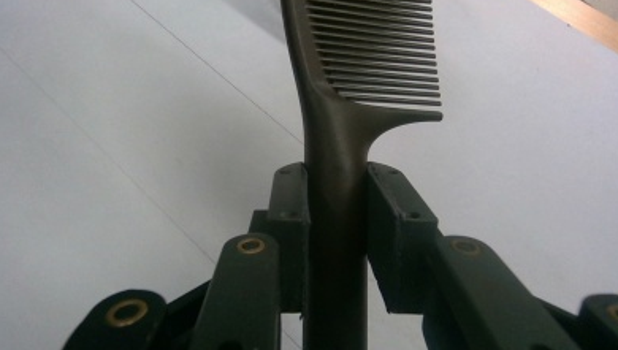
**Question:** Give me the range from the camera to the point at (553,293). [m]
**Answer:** 0.214 m.

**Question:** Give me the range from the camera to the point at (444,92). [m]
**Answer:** 0.273 m.

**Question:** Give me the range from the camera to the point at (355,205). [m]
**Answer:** 0.087 m.

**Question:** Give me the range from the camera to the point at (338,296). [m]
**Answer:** 0.089 m.

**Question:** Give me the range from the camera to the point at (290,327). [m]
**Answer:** 0.181 m.

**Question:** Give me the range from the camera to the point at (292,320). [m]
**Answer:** 0.182 m.

